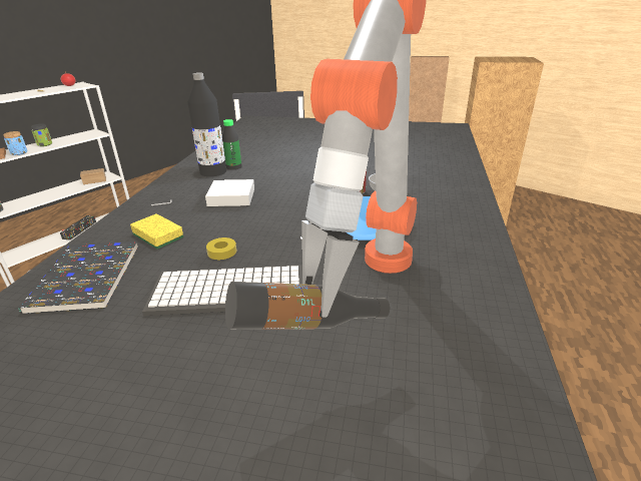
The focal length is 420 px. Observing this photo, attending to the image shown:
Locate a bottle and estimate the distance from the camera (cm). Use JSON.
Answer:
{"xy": [231, 146], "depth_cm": 139.1}

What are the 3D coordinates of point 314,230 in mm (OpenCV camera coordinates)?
(-8, -13, 587)

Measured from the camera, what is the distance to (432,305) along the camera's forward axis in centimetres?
80.2

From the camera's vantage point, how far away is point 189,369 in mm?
676

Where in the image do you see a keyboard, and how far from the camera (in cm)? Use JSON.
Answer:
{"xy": [209, 288], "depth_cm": 83.3}

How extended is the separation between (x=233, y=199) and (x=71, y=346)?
1.878 feet

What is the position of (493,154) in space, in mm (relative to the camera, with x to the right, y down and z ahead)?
(1034, -512, 2527)

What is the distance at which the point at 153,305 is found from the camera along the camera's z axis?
2.594 ft

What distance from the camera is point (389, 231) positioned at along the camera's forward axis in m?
0.86

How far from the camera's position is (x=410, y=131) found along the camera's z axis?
177.7 centimetres

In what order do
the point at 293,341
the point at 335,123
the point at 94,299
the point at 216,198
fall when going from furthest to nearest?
the point at 216,198 > the point at 94,299 > the point at 293,341 > the point at 335,123

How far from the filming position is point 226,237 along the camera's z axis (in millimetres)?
998

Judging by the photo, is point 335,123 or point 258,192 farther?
point 258,192

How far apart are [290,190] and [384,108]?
785 mm

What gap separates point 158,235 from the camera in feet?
3.25

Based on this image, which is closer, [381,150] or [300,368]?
[300,368]

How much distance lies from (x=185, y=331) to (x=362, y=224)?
51.2 cm

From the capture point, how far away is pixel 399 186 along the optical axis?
0.80 meters

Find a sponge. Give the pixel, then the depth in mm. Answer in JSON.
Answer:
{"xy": [156, 230], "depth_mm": 1011}

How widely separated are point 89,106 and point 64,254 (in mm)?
1610
